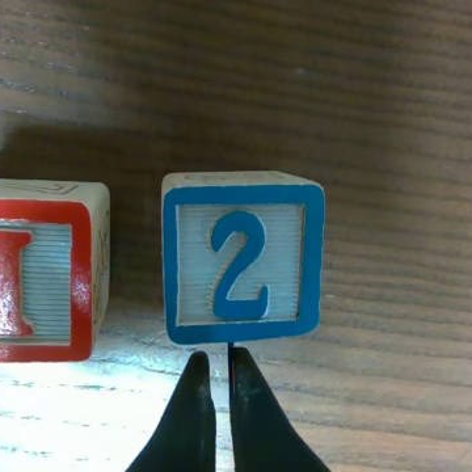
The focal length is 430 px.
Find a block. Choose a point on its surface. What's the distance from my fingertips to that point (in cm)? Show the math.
Where the fingertips would meet: pixel (210, 390), depth ≈ 9.5 cm
Block: pixel (243, 216), depth ≈ 7.6 cm
Forward = object depth - fingertip depth = 7.6 - 9.5 = -1.9 cm
Right of the fingertips ≈ 0.6 cm
Down from the fingertips ≈ -3.8 cm
Straight-line distance = √(forward² + right² + down²) = √((-1.9)² + 0.6² + (-3.8)²) = 4.3 cm
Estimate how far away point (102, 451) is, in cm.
11.7
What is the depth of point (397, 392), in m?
0.125
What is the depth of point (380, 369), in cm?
12.2
